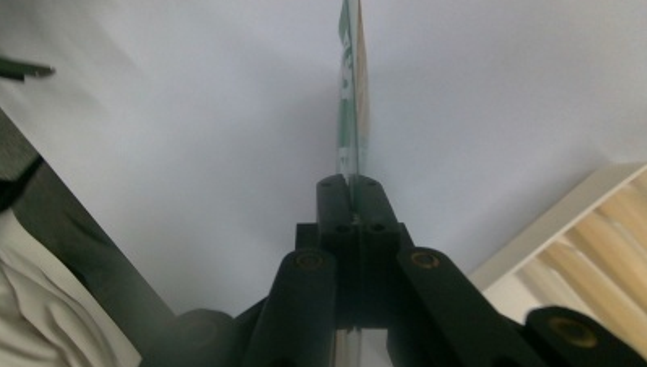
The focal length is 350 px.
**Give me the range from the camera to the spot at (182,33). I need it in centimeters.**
28.2

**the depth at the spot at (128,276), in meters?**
0.428

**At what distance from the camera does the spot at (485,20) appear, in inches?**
10.6

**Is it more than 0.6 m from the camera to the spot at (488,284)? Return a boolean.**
false

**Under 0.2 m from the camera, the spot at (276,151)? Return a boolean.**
false

